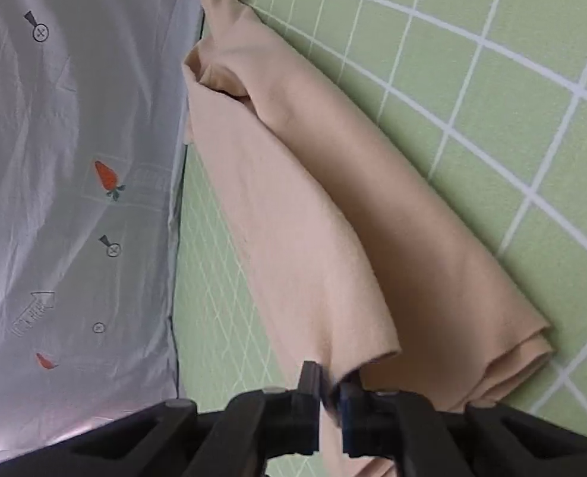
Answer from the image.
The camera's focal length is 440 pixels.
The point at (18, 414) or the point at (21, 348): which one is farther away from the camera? the point at (18, 414)
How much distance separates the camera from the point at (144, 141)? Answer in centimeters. 67.5 cm
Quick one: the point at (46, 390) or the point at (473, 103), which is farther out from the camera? the point at (46, 390)
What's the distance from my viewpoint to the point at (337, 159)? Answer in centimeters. 19.4 cm
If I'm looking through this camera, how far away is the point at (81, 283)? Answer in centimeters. 75.6 cm
